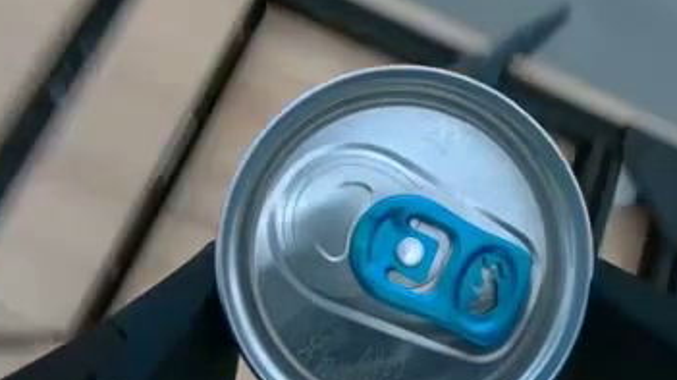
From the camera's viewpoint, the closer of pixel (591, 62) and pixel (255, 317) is pixel (255, 317).
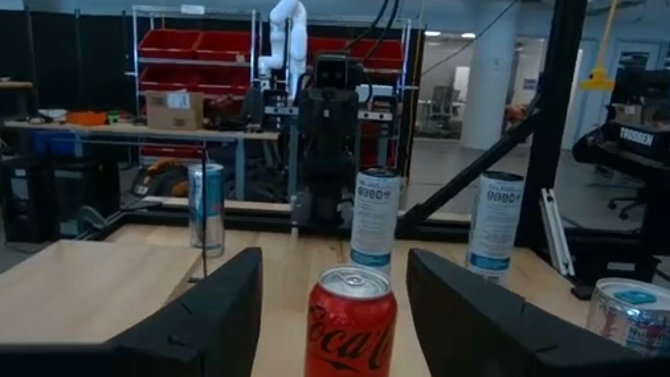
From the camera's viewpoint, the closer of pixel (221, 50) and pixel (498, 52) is pixel (221, 50).
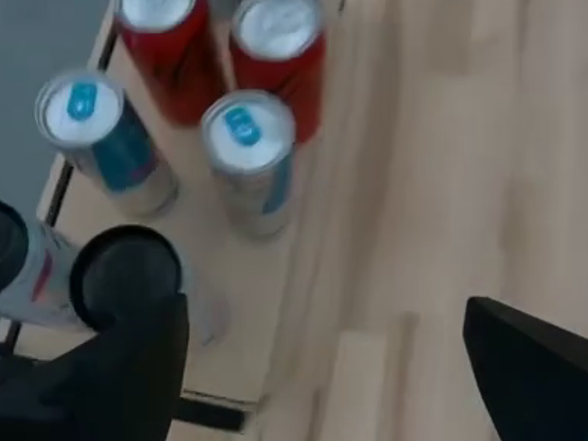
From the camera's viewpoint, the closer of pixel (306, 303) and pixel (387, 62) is pixel (306, 303).
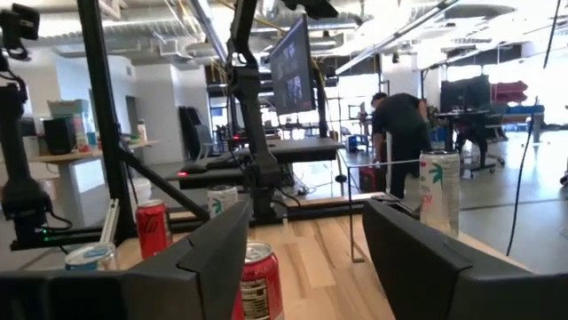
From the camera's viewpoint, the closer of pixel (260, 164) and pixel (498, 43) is pixel (260, 164).
